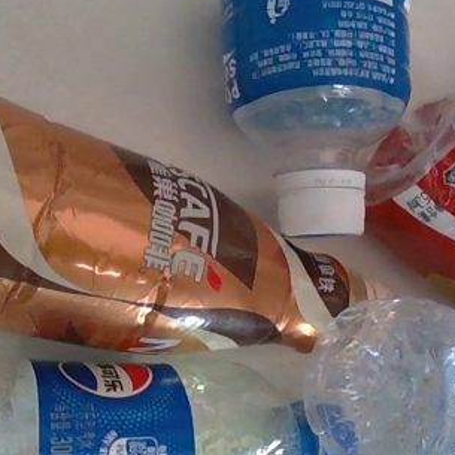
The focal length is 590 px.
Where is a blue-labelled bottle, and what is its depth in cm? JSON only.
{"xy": [315, 42], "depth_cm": 17.1}
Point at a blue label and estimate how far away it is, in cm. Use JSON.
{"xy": [117, 430], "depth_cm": 15.2}
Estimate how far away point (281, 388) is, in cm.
23.7
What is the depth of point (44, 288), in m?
0.144
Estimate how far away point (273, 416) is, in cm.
18.2
